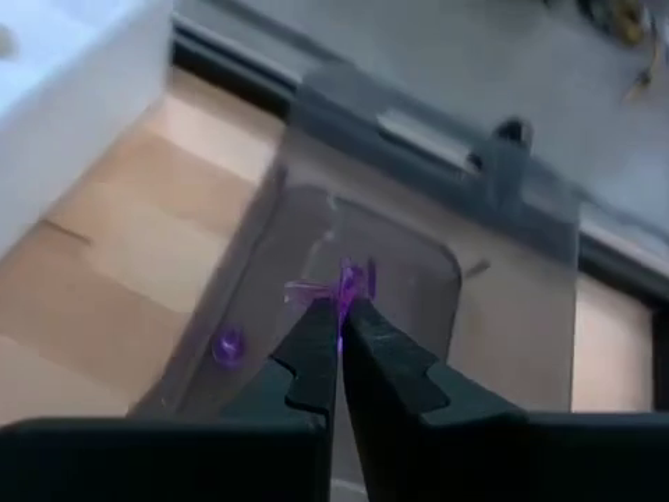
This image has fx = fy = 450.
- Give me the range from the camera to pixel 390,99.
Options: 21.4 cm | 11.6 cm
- 21.4 cm
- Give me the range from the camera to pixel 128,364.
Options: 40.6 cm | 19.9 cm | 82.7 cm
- 19.9 cm
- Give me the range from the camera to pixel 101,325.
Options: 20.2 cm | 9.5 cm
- 20.2 cm
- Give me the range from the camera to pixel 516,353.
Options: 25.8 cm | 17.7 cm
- 25.8 cm
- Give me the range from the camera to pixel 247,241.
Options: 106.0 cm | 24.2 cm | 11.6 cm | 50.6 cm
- 24.2 cm
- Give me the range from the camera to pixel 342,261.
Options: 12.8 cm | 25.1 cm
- 25.1 cm
